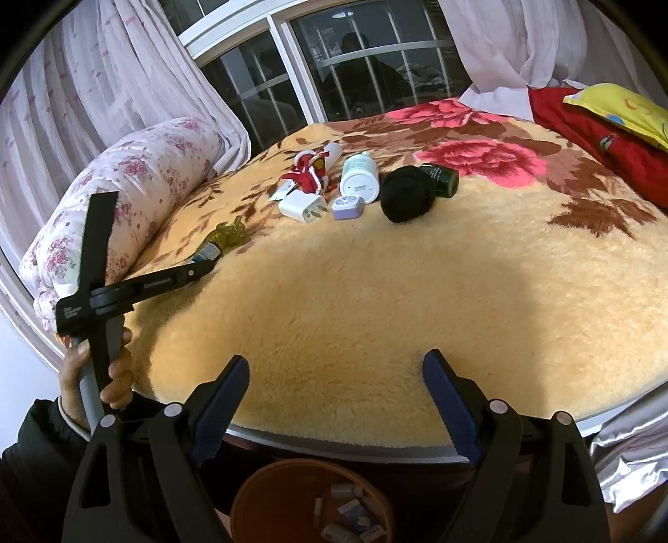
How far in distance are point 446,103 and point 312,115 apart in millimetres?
360

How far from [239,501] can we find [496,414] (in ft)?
1.31

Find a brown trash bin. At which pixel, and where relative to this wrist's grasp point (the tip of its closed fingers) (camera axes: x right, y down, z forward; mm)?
[267, 480], offset (-109, 263, 182)

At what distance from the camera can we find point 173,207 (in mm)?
527

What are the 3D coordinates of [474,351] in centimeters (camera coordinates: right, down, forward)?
(6.5, 2.9, 10.7)

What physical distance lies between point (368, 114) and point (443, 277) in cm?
75.4

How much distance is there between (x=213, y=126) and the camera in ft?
2.00

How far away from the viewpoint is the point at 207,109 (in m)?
0.55

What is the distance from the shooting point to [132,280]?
15.2 centimetres

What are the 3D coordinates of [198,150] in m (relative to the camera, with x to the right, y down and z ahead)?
(-0.385, -0.390, 0.564)

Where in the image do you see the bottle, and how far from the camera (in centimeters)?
(208,252), 25.9 centimeters

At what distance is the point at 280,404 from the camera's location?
13.2 centimetres

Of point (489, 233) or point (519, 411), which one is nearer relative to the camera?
point (519, 411)

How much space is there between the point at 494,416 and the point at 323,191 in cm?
32.8

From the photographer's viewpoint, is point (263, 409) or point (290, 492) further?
point (290, 492)

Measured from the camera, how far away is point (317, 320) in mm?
147

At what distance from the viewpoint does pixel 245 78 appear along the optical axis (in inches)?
23.30

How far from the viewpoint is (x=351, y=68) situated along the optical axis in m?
0.56

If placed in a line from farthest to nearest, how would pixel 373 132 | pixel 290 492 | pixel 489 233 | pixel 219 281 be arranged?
pixel 373 132 → pixel 290 492 → pixel 219 281 → pixel 489 233
